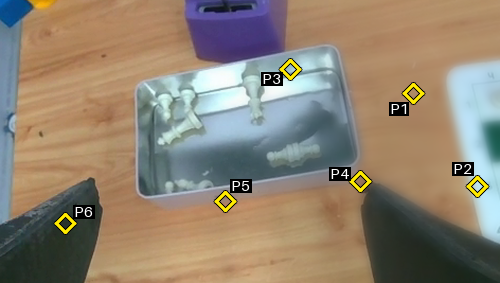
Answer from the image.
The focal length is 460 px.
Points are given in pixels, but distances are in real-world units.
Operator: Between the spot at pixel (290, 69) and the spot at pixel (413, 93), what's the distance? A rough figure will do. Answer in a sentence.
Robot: I'd say 0.11 metres.
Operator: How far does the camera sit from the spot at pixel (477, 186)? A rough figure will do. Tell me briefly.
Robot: 0.39 metres.
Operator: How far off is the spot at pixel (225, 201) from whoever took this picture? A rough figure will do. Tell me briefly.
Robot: About 0.42 metres.
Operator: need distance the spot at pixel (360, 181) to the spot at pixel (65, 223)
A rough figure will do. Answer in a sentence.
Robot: I'd say 0.33 metres.
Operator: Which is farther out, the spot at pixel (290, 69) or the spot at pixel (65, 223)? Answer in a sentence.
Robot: My answer is the spot at pixel (290, 69).
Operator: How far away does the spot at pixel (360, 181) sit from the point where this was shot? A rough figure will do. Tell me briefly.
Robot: About 0.41 metres.
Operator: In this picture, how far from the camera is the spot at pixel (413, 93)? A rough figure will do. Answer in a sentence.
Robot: Its depth is about 0.43 metres.
